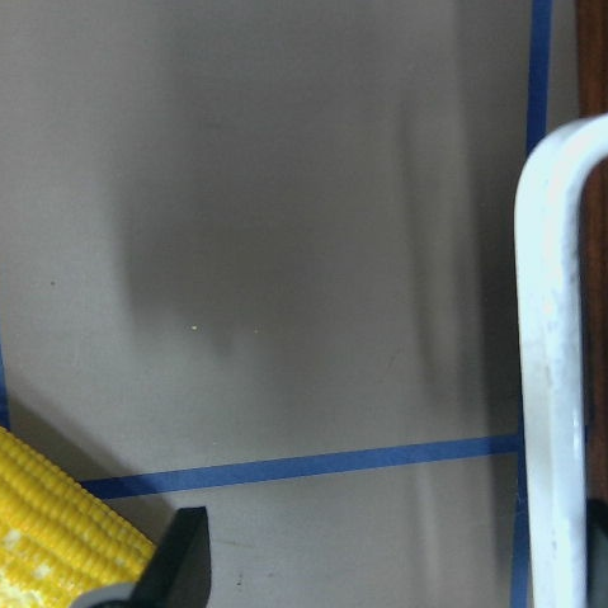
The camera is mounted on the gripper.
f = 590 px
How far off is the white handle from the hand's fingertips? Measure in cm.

10.1 cm

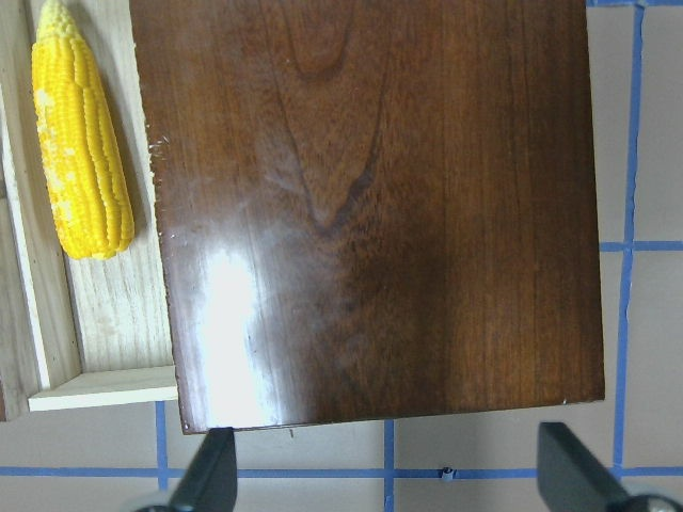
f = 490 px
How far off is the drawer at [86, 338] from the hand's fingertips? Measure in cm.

31.1 cm

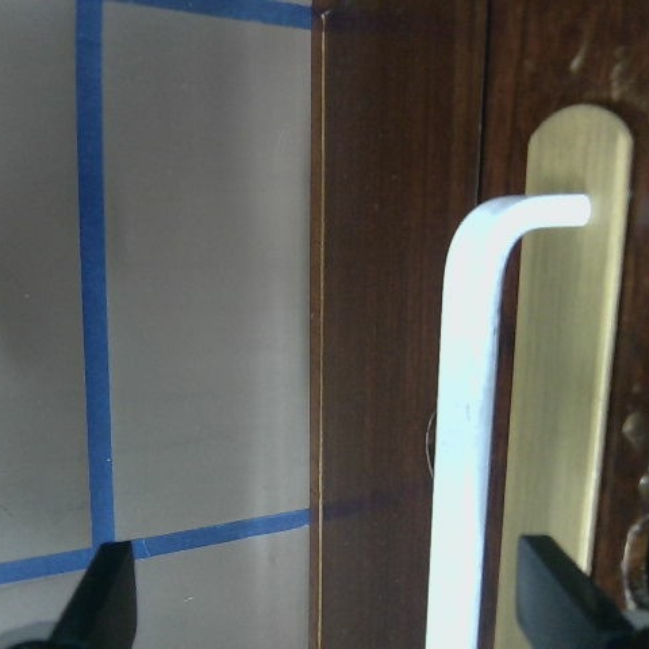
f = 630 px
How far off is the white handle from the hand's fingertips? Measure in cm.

8.8 cm

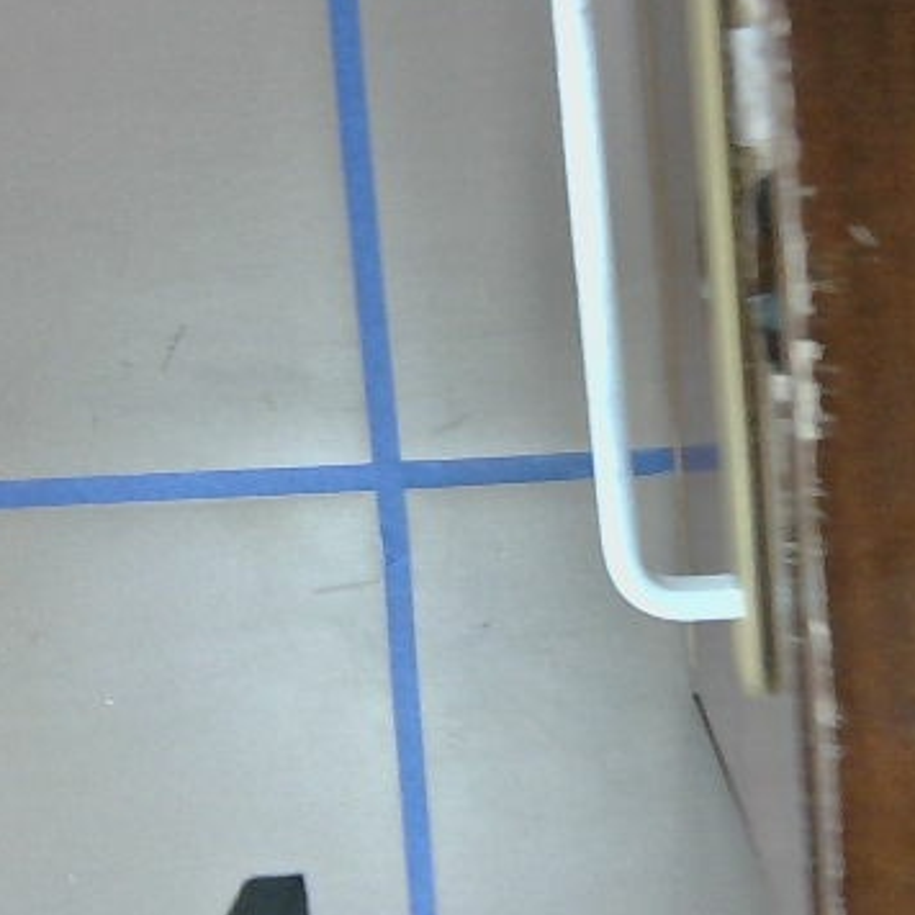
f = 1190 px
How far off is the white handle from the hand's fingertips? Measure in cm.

11.7 cm

